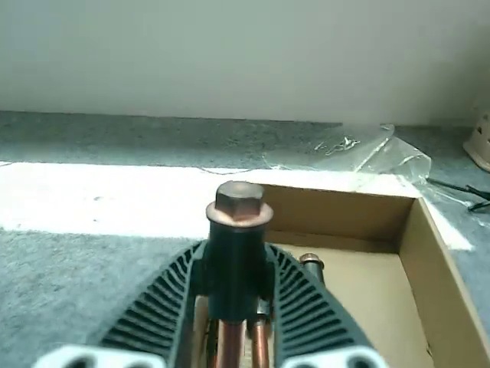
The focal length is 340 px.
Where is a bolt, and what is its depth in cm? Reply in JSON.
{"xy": [239, 198], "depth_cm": 10.0}
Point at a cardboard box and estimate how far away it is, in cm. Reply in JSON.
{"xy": [390, 270], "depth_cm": 26.8}
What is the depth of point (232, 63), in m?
0.42
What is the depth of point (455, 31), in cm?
40.4
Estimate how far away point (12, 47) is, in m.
0.41
